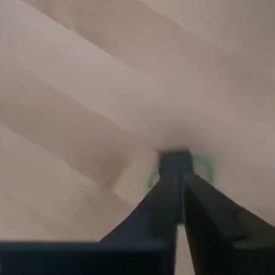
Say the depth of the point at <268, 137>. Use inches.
8 inches.
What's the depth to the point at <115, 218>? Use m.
0.22 metres.
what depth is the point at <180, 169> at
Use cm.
21 centimetres.
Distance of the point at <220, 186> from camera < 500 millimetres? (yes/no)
Yes.
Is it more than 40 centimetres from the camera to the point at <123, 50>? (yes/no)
No.
